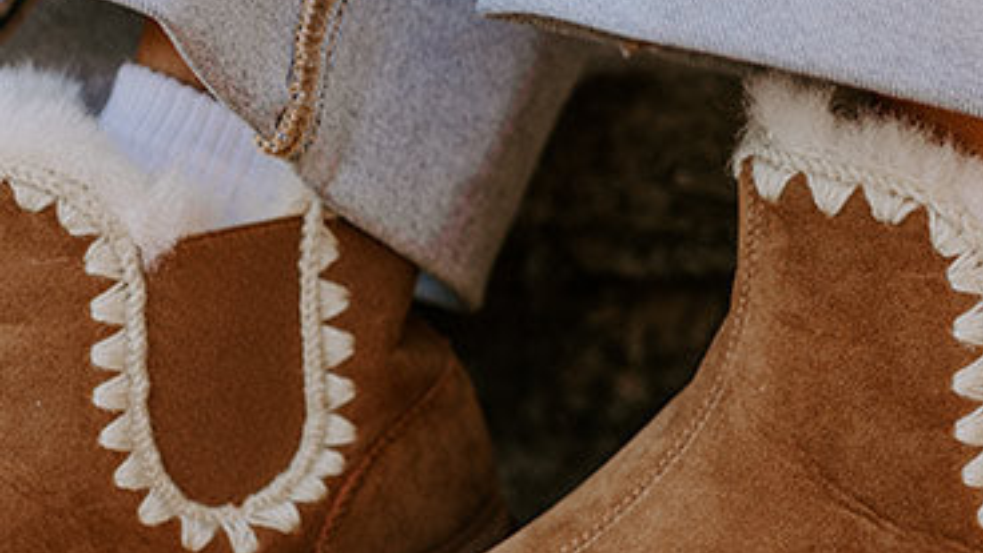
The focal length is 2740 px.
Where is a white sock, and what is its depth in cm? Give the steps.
Location: (199, 148)
Edges: (113, 86), (289, 212)
Apparent size = sqrt((289 - 113)**2 + (212 - 86)**2) = 216 px
True size ~ 5.0 cm
Depth = focal length * true size / apparent size = 2740 * 5.0 / 216 = 63.4 cm
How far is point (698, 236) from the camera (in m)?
0.863
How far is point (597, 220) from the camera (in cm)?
85.9
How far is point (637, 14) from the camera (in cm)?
53.4
